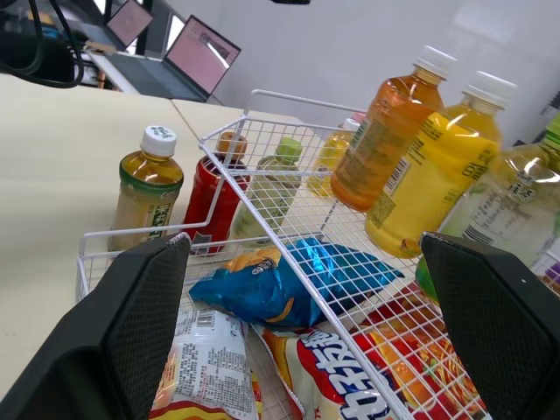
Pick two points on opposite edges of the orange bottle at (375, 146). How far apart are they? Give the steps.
Real span ≈ 14.9 cm
Opposite edges: (339, 198), (443, 52)
Apparent span = √((443 - 339)² + (198 - 52)²) = 179 px
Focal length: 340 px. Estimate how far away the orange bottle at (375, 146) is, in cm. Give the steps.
Distance = focal length × real span / apparent span = 340 × 14.9 / 179 = 28.3 cm
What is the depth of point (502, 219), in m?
0.216
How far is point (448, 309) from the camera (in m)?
0.089
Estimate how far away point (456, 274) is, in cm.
8.5
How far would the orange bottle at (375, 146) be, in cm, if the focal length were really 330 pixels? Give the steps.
Distance = focal length × real span / apparent span = 330 × 14.9 / 179 = 27.5 cm
